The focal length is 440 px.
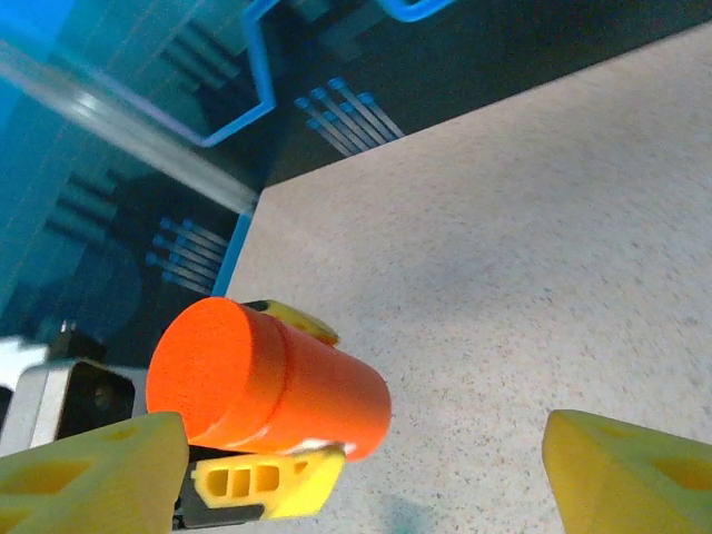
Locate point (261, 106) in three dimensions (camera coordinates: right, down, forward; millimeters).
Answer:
(-145, -251, 660)

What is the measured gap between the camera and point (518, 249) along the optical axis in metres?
0.43

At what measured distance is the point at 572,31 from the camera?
1.413 ft

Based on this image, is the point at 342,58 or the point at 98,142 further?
the point at 98,142

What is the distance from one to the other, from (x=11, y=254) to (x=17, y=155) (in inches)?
6.17

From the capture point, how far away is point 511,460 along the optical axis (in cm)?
35.4

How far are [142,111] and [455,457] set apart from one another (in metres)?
0.73

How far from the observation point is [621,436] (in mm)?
76

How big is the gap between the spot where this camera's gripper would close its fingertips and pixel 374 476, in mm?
384

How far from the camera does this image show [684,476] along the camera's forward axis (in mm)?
70

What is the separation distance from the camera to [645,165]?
0.38 m

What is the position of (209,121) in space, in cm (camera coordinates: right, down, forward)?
(-24.9, -25.2, 73.1)

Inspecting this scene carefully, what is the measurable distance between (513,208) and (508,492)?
26.9 cm

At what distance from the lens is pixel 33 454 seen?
7.1cm

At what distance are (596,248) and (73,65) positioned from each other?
77.9 cm

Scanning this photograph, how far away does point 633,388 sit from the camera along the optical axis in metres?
0.32

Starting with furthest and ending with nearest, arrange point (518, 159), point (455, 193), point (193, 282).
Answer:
point (193, 282), point (455, 193), point (518, 159)

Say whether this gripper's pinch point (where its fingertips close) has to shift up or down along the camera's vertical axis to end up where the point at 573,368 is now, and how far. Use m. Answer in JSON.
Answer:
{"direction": "down", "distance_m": 0.044}

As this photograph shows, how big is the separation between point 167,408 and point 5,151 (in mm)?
745

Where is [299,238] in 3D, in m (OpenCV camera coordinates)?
(-0.095, -0.054, 0.722)

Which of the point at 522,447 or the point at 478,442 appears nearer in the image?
the point at 522,447

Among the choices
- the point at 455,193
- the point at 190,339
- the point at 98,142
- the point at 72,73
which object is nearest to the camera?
the point at 190,339

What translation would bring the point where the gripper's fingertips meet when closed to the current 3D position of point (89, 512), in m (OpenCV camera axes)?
(-0.040, 0.000, -0.031)

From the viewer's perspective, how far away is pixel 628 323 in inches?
13.24

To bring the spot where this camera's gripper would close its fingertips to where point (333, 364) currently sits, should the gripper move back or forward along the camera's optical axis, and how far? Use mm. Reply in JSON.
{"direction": "forward", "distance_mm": 89}

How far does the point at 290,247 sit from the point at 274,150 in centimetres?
17.8

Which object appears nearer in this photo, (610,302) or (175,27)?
(610,302)
